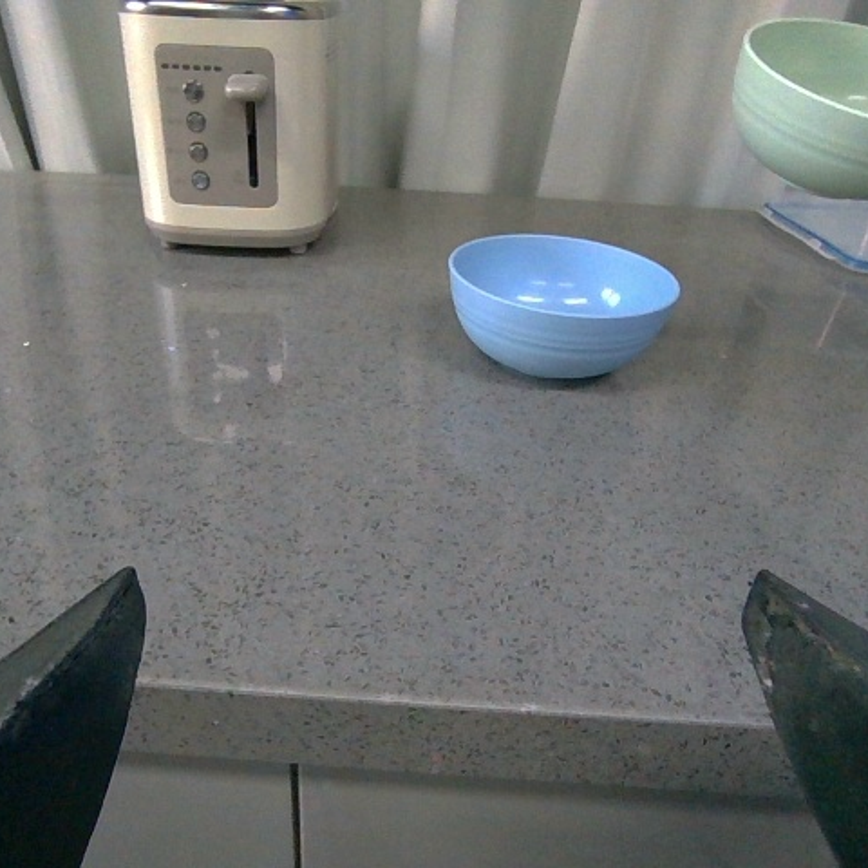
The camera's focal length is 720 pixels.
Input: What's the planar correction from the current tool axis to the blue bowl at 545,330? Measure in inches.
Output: right: 3.2 in; down: 2.6 in
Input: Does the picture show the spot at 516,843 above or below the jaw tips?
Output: below
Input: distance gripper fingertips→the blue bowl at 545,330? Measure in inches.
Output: 11.6 in
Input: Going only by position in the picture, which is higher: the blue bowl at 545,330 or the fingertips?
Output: the blue bowl at 545,330
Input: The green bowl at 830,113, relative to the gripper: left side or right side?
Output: right
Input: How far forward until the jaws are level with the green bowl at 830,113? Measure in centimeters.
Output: 34.9 cm
